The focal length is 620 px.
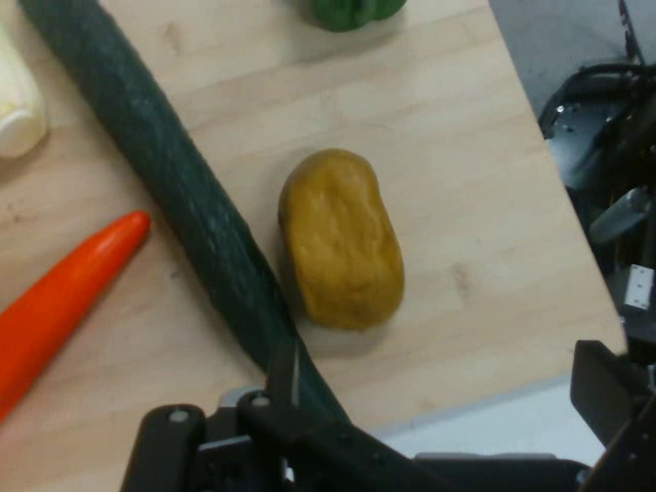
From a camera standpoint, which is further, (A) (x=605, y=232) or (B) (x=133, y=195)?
(A) (x=605, y=232)

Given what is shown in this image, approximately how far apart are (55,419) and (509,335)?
0.795 ft

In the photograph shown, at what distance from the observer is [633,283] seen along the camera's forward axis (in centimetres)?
60.4

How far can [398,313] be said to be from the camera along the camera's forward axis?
33.4 centimetres

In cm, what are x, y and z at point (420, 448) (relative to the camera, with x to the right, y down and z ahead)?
(4.8, 10.6, 32.4)

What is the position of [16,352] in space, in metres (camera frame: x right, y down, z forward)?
(-0.154, 0.053, 0.309)

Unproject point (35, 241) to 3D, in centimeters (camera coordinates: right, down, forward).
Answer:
(-16.3, -0.2, 34.8)

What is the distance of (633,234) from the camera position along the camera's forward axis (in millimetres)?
692

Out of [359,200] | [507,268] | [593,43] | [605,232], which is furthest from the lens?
[593,43]

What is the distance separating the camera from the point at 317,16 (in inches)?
14.56

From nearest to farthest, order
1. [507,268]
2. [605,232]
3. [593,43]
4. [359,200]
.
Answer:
1. [359,200]
2. [507,268]
3. [605,232]
4. [593,43]

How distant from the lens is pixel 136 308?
0.339 m

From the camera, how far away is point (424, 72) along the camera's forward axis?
1.195 ft

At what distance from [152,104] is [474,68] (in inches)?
7.23

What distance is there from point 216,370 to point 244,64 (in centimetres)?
17.9

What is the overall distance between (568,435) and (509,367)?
0.045 metres

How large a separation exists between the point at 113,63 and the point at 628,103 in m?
0.662

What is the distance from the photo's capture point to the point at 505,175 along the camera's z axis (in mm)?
349

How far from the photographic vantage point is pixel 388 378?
32.7 cm

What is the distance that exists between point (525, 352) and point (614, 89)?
0.584 meters

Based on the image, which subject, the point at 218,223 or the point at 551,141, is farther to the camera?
the point at 551,141

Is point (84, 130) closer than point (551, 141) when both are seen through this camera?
Yes

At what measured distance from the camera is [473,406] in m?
0.325
